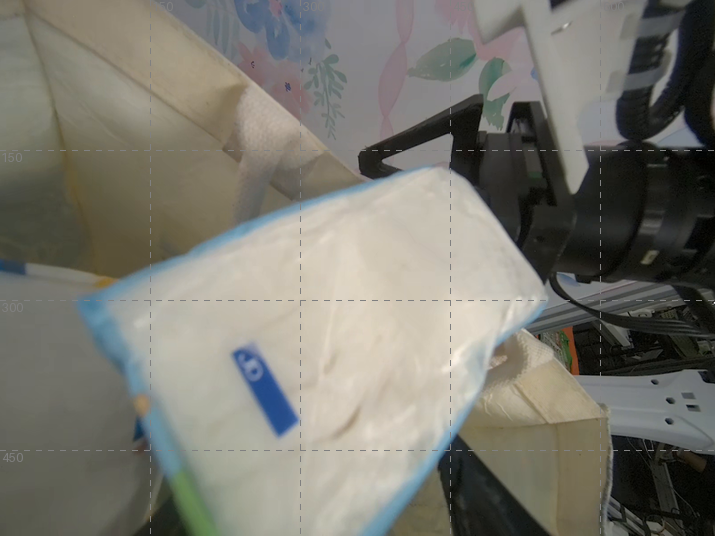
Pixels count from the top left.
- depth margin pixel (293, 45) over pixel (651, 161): 338 mm
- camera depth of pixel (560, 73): 106 mm
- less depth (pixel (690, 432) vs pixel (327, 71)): pixel (690, 432)
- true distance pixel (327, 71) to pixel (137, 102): 417 mm
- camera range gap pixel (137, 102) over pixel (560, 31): 26 mm
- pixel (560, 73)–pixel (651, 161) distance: 61 mm
